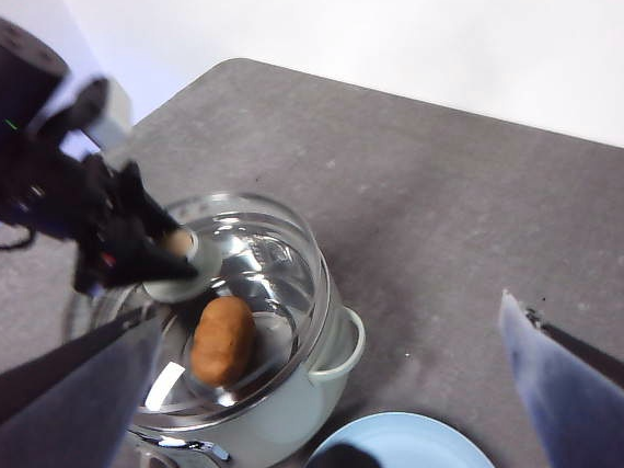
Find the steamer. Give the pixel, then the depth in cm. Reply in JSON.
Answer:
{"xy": [295, 388], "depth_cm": 42.2}

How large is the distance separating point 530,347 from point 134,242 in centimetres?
34.2

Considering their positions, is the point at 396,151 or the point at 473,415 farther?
the point at 396,151

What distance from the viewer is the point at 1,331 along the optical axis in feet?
2.277

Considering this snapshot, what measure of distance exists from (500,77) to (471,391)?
0.465m

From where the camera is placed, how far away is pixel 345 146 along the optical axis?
80.0cm

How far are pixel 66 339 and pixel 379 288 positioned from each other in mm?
340

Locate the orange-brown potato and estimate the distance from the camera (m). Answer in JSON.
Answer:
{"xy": [222, 339], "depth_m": 0.484}

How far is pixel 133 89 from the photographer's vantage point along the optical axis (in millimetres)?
1507

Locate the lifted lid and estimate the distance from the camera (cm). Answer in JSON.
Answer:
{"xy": [251, 257], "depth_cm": 54.8}

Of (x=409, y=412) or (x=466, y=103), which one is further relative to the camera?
(x=466, y=103)

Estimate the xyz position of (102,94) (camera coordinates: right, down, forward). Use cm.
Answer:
(-15.0, -10.0, 36.0)

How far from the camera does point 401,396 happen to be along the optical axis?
516 millimetres

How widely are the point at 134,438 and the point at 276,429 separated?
4.68 inches

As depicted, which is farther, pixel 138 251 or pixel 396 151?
pixel 396 151

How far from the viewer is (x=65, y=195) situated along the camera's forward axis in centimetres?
35.2

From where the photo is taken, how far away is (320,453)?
0.476 metres

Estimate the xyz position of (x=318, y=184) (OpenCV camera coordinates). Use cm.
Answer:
(0.9, -7.6, 75.4)

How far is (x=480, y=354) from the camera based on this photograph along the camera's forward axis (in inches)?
20.69

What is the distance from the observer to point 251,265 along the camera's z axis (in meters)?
0.556
